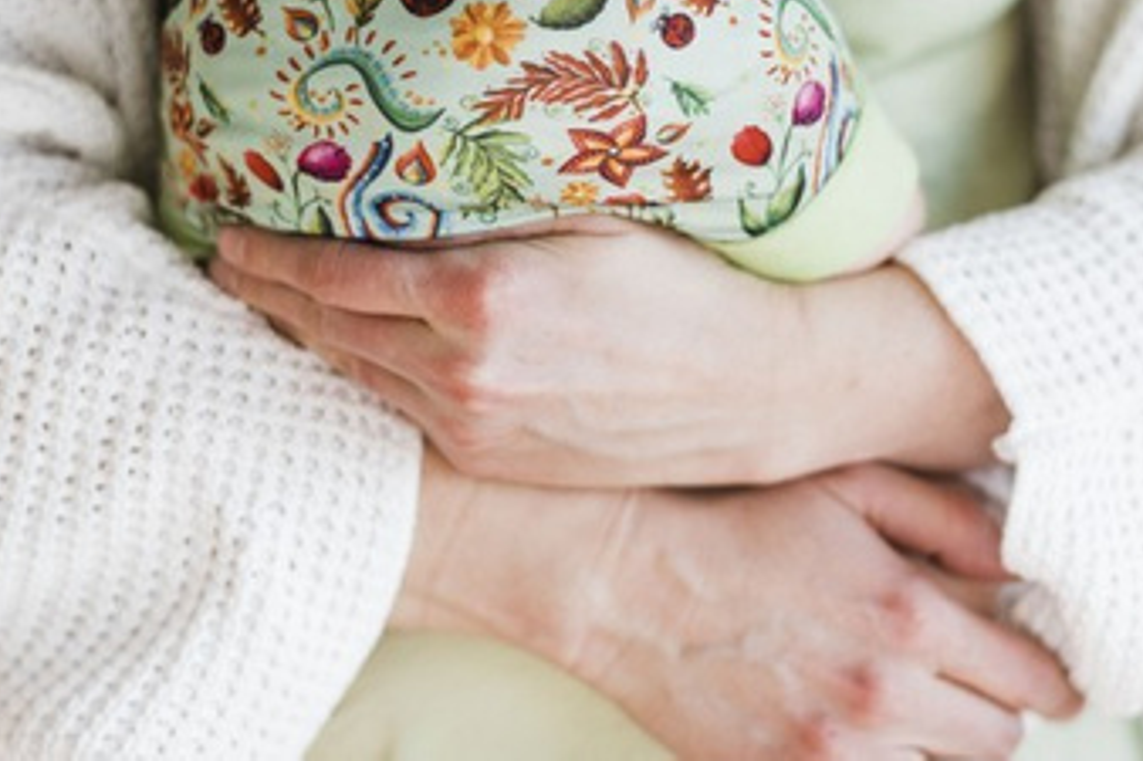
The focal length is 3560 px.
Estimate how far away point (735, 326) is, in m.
1.12
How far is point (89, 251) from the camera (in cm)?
112.8
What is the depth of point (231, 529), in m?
1.09
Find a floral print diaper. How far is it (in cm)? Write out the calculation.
Pixel: (498, 79)
Edges: (167, 79), (850, 79)
Span in pixels = 850 − 167 = 683 px
Actual span ≈ 20.0 cm
Distance from the camera = focal length × actual span / span in pixels = 3560 × 20.0 / 683 = 104.2 cm
